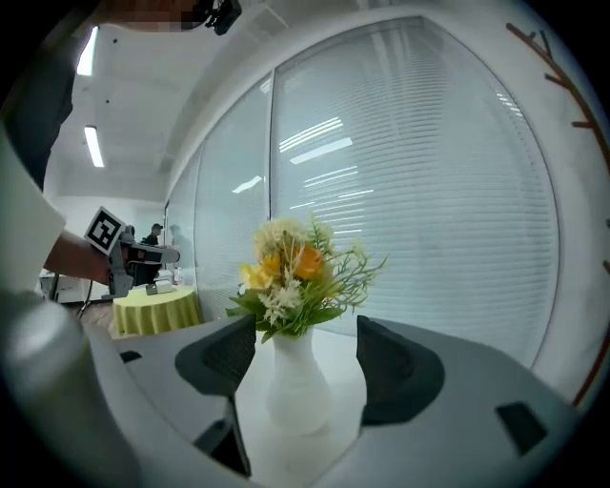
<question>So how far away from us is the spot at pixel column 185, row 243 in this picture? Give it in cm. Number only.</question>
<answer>118.7</answer>
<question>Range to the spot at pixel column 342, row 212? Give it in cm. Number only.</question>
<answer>41.1</answer>
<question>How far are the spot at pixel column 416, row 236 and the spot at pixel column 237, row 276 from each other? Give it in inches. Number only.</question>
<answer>30.4</answer>
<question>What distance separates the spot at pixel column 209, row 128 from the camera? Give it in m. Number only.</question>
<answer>0.989</answer>
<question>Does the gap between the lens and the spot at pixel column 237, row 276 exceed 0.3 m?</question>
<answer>Yep</answer>
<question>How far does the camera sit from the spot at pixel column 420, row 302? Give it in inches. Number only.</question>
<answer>11.6</answer>
